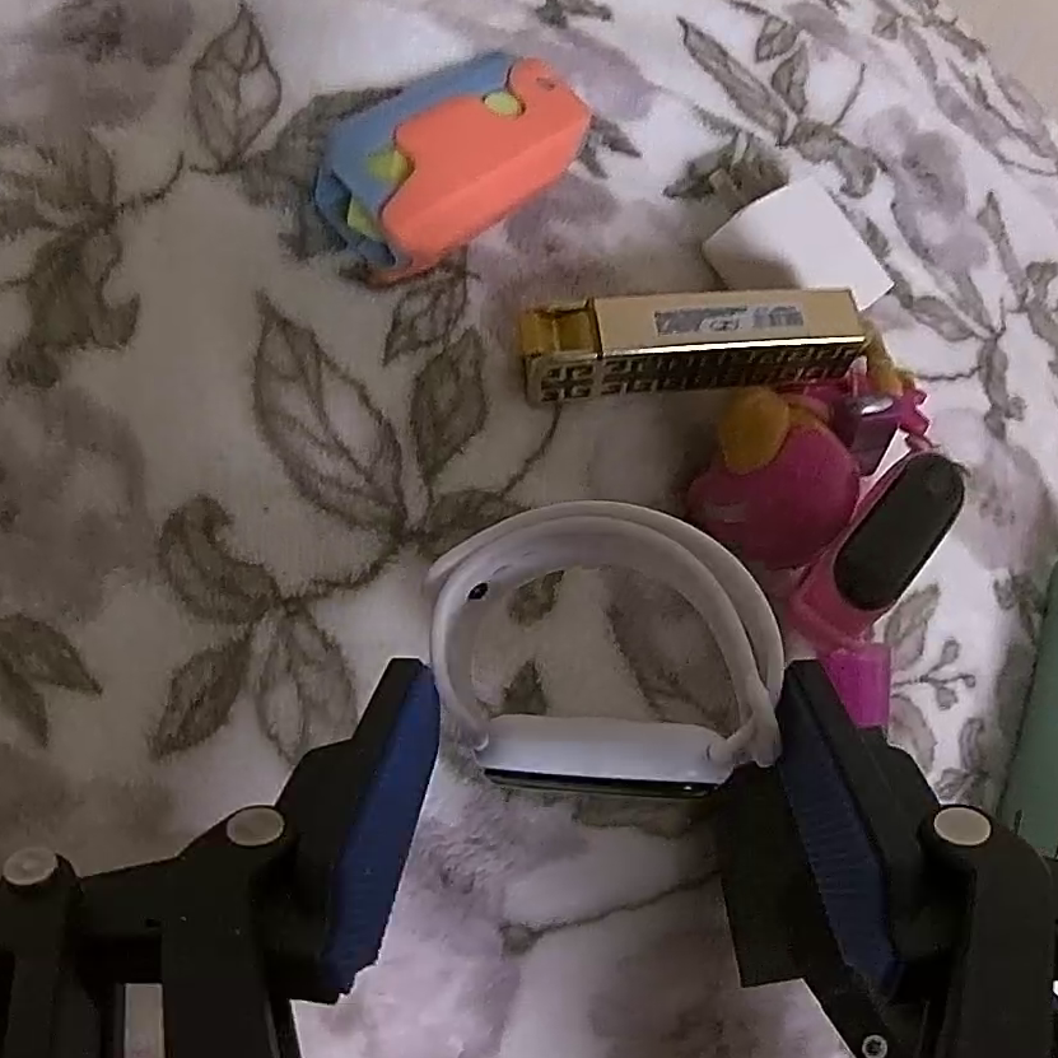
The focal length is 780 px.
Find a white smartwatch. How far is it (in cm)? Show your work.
Pixel: (527, 749)
Edge pixels: (596, 785), (614, 503)
Size in pixels = √((614 − 596)² + (785 − 503)²) = 283 px
True size ≈ 4.7 cm
Distance from the camera = focal length × true size / size in pixels = 780 × 4.7 / 283 = 13.0 cm
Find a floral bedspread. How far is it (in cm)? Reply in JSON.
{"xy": [18, 490], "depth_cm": 12.5}
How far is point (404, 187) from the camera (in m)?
0.160
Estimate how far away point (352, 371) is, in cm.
16.5
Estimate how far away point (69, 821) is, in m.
0.114
